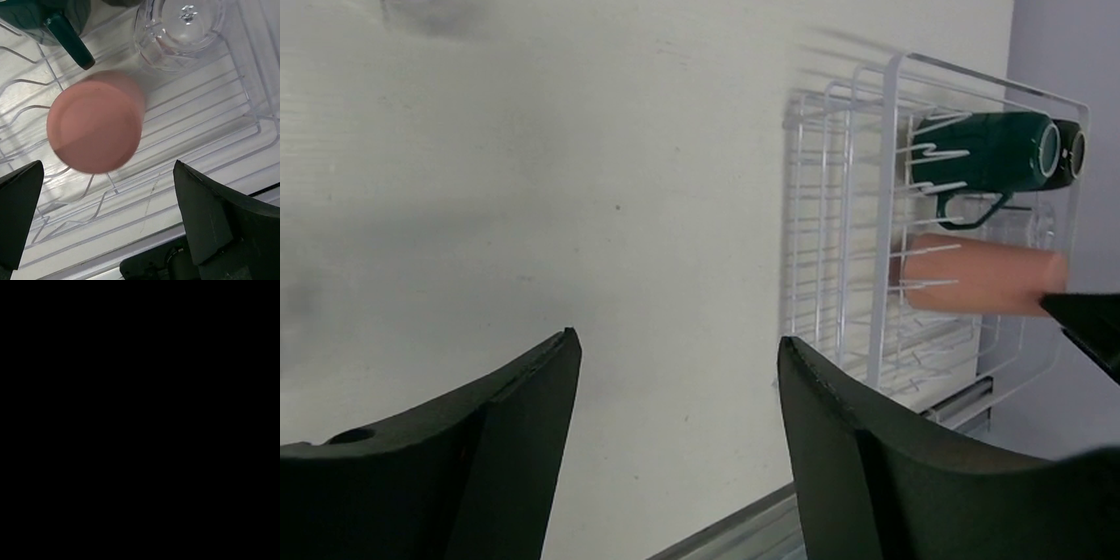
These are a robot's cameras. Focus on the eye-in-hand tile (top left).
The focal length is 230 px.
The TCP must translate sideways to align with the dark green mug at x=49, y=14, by 4 cm left.
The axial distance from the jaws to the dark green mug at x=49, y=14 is 10 cm.
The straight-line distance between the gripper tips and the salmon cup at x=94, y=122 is 3 cm.
